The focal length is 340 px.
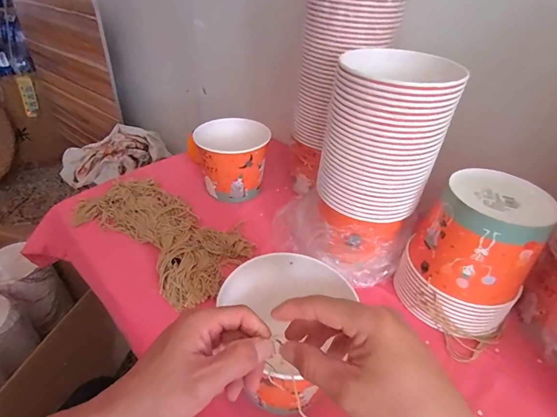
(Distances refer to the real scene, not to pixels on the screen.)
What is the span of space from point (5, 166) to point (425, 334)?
2.575 m

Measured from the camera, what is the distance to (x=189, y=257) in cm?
57.1

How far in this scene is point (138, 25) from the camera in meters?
1.406

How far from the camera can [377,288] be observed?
580 millimetres

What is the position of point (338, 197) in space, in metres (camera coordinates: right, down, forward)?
(0.091, -0.017, 0.536)

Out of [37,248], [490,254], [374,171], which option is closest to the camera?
[490,254]

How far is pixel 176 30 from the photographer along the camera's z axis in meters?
1.456

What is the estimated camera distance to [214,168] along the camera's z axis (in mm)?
702

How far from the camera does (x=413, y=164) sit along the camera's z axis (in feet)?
1.690

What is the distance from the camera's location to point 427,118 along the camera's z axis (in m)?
0.483

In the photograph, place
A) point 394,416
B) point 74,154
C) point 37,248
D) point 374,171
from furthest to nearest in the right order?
point 74,154 > point 37,248 > point 374,171 > point 394,416

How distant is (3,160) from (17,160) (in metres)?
0.094

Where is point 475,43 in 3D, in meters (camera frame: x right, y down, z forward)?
(0.331, -0.278, 0.601)

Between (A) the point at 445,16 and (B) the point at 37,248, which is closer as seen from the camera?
(A) the point at 445,16

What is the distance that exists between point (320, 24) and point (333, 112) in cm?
18.6

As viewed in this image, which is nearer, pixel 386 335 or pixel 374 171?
pixel 386 335

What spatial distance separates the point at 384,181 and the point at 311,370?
1.129ft

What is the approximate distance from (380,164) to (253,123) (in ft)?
1.188

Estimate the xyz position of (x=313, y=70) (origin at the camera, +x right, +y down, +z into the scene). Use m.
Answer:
(0.063, -0.254, 0.636)

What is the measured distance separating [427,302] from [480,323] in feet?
0.270

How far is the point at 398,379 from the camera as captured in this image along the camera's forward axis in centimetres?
22.9

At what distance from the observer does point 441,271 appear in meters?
0.495

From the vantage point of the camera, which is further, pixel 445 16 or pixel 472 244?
pixel 445 16
